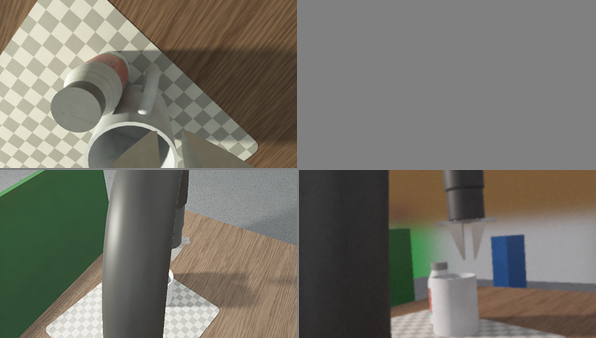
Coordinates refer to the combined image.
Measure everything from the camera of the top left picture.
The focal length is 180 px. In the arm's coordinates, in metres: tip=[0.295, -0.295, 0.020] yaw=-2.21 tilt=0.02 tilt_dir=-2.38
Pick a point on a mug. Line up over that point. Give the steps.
Mug: pixel (133, 116)
Where the gripper would land: (159, 84)
Offset right in the image ≈ -0.025 m
Offset up in the image ≈ 0.000 m
Image right, in the arm's axes = (cos(yaw), sin(yaw)) = (cos(-2.21), sin(-2.21)) = (-0.597, -0.803)
Image up, in the arm's axes = (-sin(yaw), cos(yaw)) = (0.803, -0.597)
Move = offset right × image right + offset up × image up = -0.025 × (-0.597, -0.803) + 0.000 × (0.803, -0.597) = (0.015, 0.020) m
Target = tip + move = (0.295, -0.295) + (0.015, 0.020) = (0.310, -0.275) m
Distance to move = √(0.015² + 0.020²) = 0.025 m
Lined up already (within 0.02 m)? 0.025 ≥ 0.02, so no
